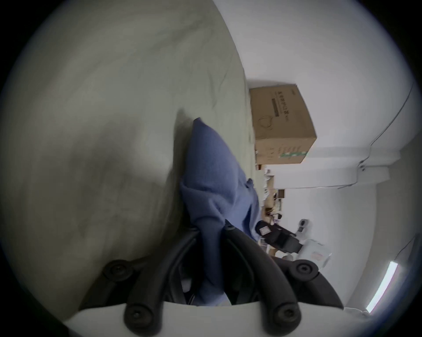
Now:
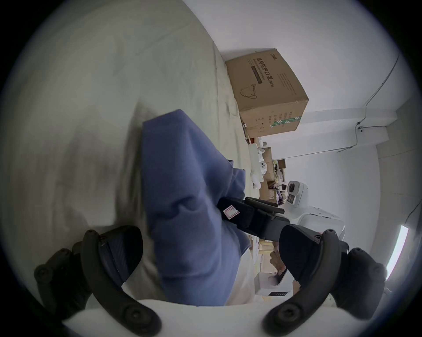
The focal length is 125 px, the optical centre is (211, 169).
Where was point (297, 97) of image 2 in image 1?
[307, 134]
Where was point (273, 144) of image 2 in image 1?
[277, 173]
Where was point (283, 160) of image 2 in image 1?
[283, 190]
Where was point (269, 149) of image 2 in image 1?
[272, 177]
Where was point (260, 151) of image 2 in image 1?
[265, 178]
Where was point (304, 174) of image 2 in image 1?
[301, 207]
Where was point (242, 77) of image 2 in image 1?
[261, 108]
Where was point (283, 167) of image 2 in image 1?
[282, 197]
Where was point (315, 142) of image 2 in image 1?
[318, 176]
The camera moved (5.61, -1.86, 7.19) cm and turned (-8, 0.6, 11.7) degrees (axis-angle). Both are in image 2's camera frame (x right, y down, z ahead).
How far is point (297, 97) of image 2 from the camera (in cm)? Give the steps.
Match in image 1: (307, 134)
Lens distortion: too large to triangulate
Depth ≈ 58.3 cm
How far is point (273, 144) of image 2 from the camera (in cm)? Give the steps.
Match in image 1: (277, 173)
Lens distortion: too large to triangulate
Depth ≈ 271.2 cm
